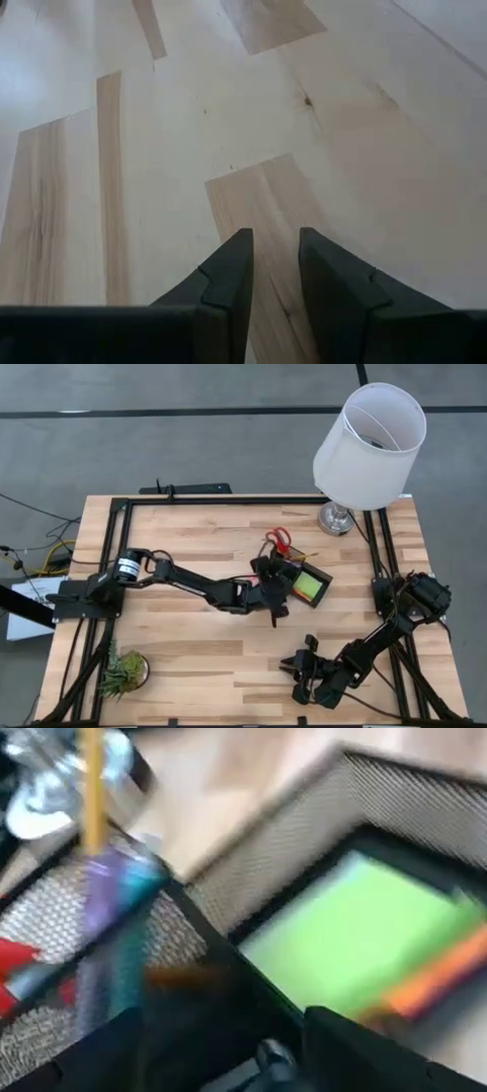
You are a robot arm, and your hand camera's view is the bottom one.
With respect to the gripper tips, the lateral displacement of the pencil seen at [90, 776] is 35 mm left.
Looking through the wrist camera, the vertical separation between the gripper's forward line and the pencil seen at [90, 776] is 59 mm up.
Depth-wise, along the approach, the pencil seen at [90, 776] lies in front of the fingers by 24 mm.
